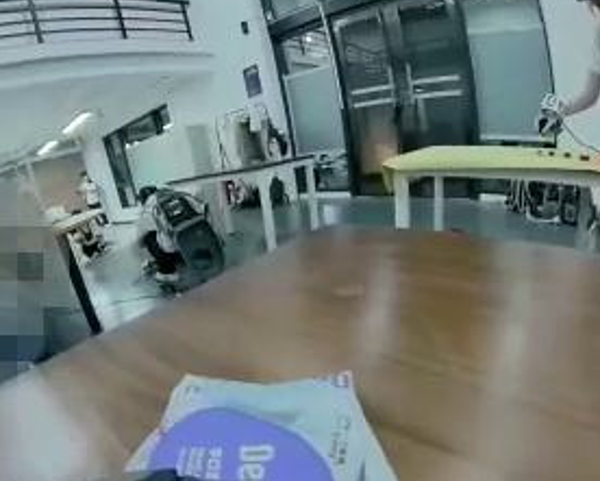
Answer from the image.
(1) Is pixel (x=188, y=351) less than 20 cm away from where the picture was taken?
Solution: Nope.
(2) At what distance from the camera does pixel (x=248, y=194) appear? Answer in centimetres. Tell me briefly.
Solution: In this image, the depth of pixel (x=248, y=194) is roughly 539.4 cm.
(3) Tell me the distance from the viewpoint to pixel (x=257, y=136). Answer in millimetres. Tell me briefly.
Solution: The depth of pixel (x=257, y=136) is 5054 mm.
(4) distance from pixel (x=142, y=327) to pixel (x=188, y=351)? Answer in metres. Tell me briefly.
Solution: Measured in 3D, the distance from pixel (x=142, y=327) to pixel (x=188, y=351) is 0.080 m.
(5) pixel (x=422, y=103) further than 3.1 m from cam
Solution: Yep.
